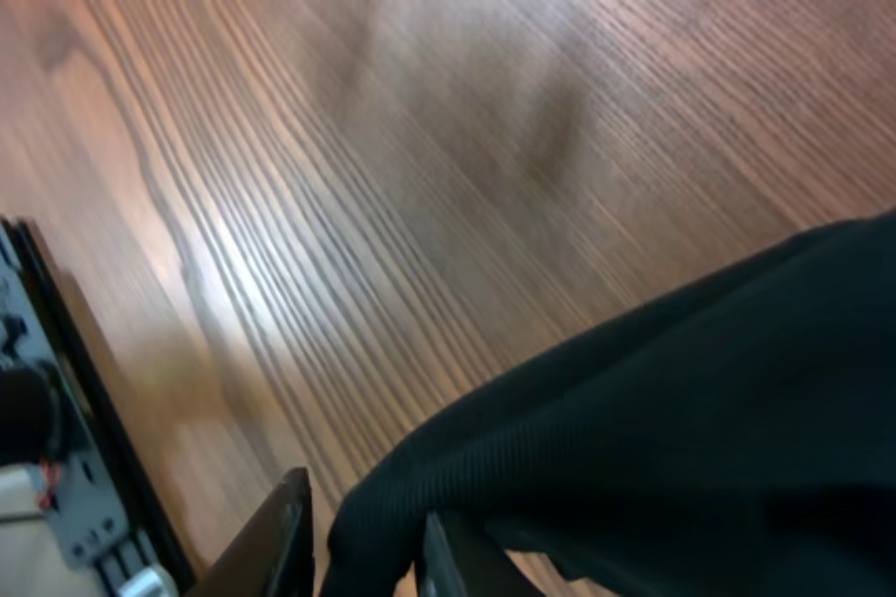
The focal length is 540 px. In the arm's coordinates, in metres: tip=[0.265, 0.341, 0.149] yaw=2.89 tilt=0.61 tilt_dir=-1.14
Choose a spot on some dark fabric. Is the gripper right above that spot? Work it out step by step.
Dark fabric: at (715, 506)
Going straight down, the gripper lands at: (518, 387)
Gap right in the image ≈ 0.066 m
Gap up in the image ≈ -0.022 m
Image right, in the arm's axes = (cos(yaw), sin(yaw)) = (cos(2.89), sin(2.89)) = (-0.969, 0.249)
Image up, in the arm's axes = (-sin(yaw), cos(yaw)) = (-0.249, -0.969)
Move = gap right * image right + gap up * image up = 0.066 * (-0.969, 0.249) + (-0.022) * (-0.249, -0.969) = (-0.058, 0.038) m
New position = tip + move = (0.265, 0.341) + (-0.058, 0.038) = (0.207, 0.379) m
Length of the move = sqrt((-0.058)^2 + 0.038^2) = 0.069 m
Lined up (within 0.02 m)? 0.069 >= 0.02, so no
